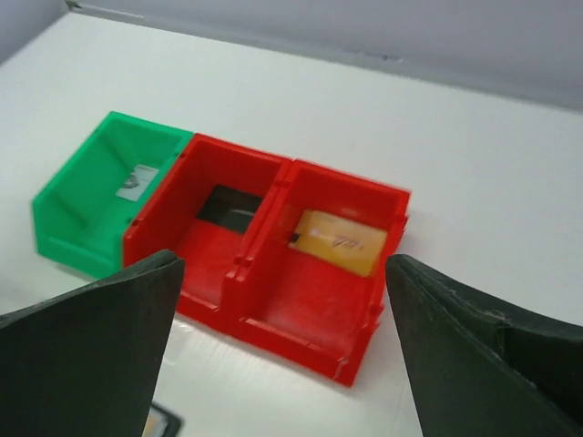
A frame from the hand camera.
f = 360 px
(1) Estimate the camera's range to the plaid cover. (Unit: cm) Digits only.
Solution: not visible
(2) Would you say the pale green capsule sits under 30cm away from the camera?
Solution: not found
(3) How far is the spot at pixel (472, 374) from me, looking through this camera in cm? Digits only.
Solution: 8.1
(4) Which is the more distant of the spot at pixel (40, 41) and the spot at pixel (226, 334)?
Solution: spot at pixel (40, 41)
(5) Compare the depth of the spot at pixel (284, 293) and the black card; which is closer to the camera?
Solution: spot at pixel (284, 293)
